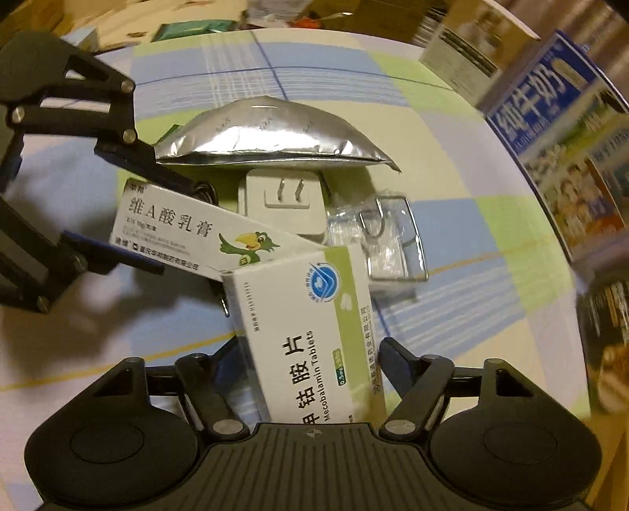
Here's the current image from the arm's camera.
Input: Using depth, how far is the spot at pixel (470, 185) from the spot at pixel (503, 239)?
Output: Approx. 7.2 cm.
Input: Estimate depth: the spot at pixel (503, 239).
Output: Approx. 27.9 cm.
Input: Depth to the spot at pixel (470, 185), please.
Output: Approx. 29.4 cm.
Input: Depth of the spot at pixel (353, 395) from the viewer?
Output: Approx. 11.7 cm.
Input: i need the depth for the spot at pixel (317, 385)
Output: Approx. 11.4 cm.
